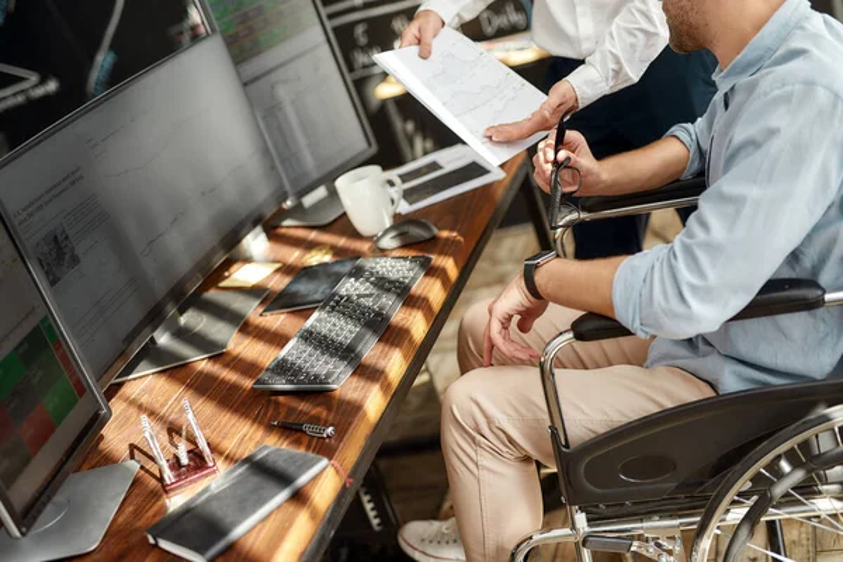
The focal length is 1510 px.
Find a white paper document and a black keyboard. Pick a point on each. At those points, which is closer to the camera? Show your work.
White paper document: at (467, 90), depth ≈ 251.7 cm
Black keyboard: at (344, 326), depth ≈ 222.9 cm
Compare the depths: 222.9 < 251.7
Answer: black keyboard
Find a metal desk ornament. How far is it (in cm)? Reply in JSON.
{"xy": [183, 457], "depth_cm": 199.6}
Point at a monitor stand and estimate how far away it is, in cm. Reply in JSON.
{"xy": [201, 321], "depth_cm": 242.2}
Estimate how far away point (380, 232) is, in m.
2.550
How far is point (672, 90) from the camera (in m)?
2.736
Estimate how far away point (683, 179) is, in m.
2.397
